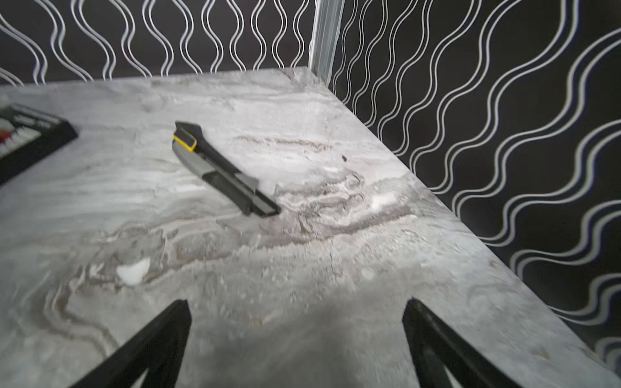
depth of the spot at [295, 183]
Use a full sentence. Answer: From the lens, the spot at [295, 183] is about 9.2in away.
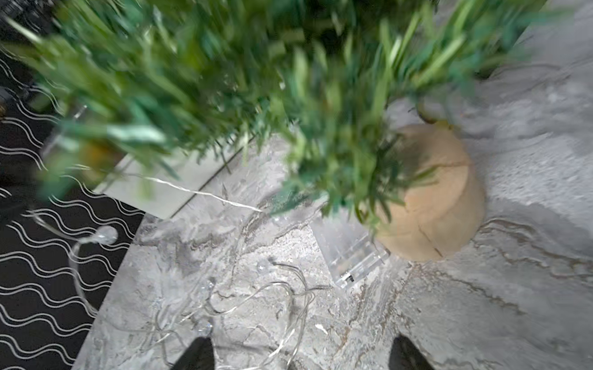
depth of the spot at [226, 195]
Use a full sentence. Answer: From the lens, the spot at [226, 195] is about 19.5in away.
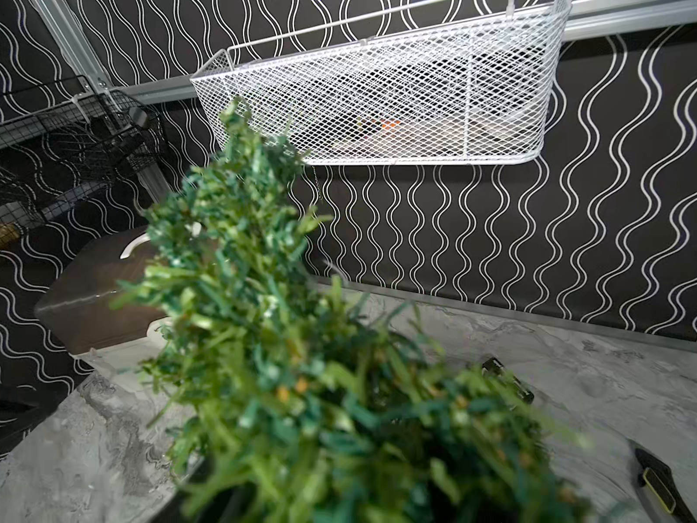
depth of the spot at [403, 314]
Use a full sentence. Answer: From the lens, the spot at [403, 314] is about 21.8in away.
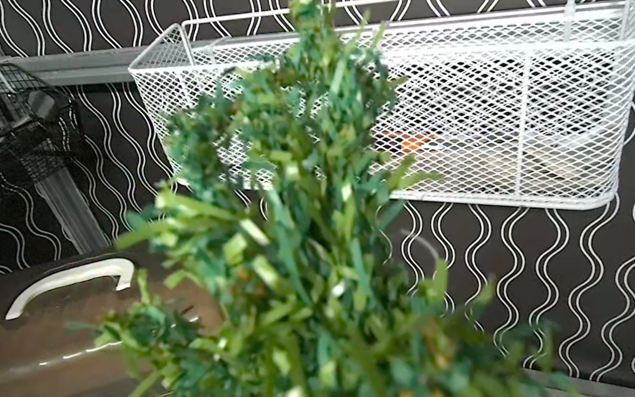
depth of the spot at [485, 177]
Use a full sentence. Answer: From the lens, the spot at [485, 177] is about 11.5in away.
